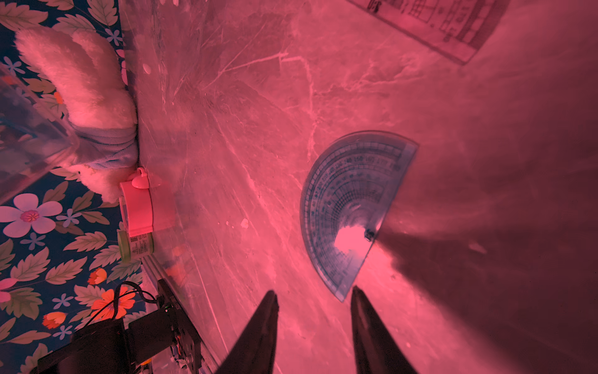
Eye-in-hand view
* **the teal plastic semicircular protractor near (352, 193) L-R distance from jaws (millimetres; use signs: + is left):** -24
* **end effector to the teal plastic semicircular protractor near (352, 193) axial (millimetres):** 41
